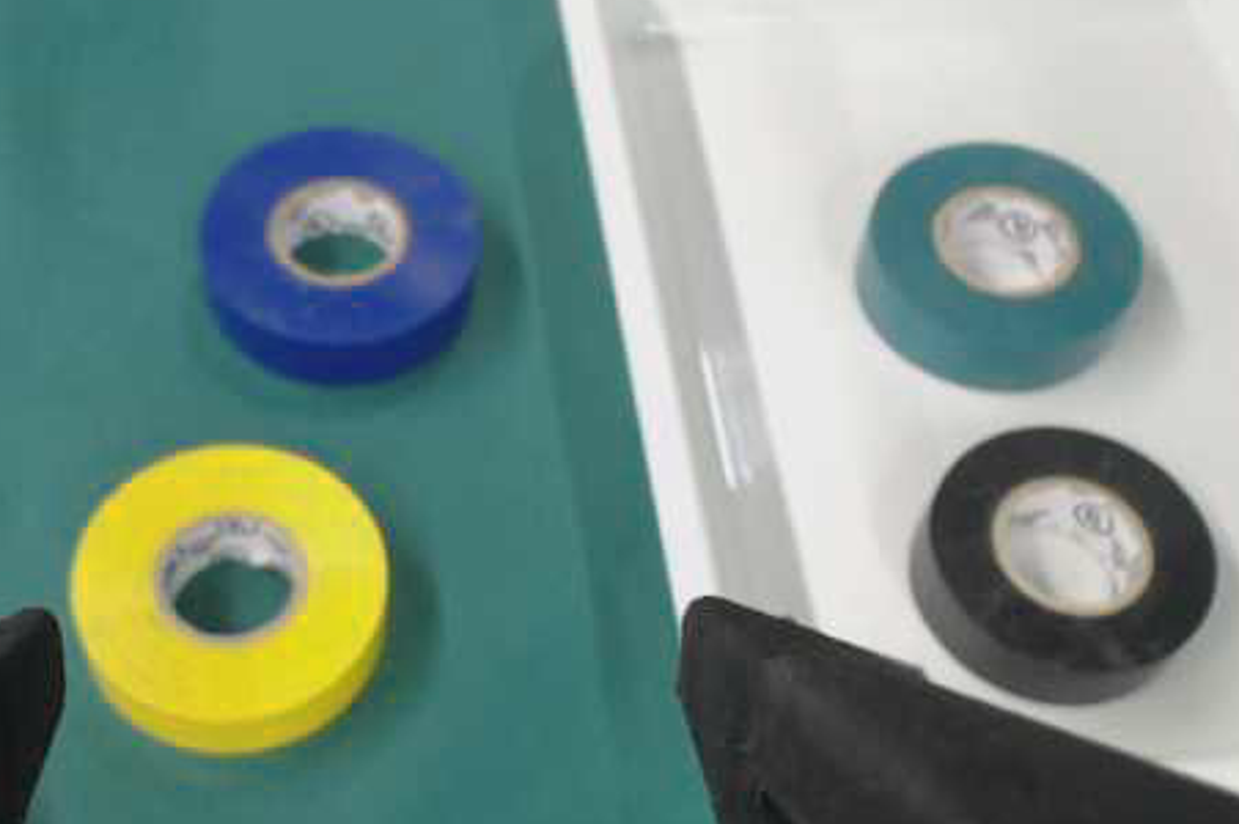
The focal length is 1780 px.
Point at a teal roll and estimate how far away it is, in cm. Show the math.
Location: (995, 256)
Edges: (868, 223), (1126, 309)
Size in pixels = √((1126 - 868)² + (309 - 223)²) = 272 px
Actual size ≈ 6.7 cm
Distance from the camera = focal length · actual size / size in pixels = 1780 · 6.7 / 272 = 43.8 cm
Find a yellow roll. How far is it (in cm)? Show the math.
Location: (265, 688)
Edges: (72, 600), (385, 600)
Size in pixels = 385 - 72 = 313 px
Actual size ≈ 7.2 cm
Distance from the camera = focal length · actual size / size in pixels = 1780 · 7.2 / 313 = 40.9 cm
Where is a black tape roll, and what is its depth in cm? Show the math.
Location: (1064, 569)
Edges: (931, 504), (1195, 628)
Size in pixels = √((1195 - 931)² + (628 - 504)²) = 292 px
Actual size ≈ 6.3 cm
Distance from the camera = focal length · actual size / size in pixels = 1780 · 6.3 / 292 = 38.4 cm
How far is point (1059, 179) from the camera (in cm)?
46.2
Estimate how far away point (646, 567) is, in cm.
43.1
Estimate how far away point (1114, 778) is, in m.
0.10
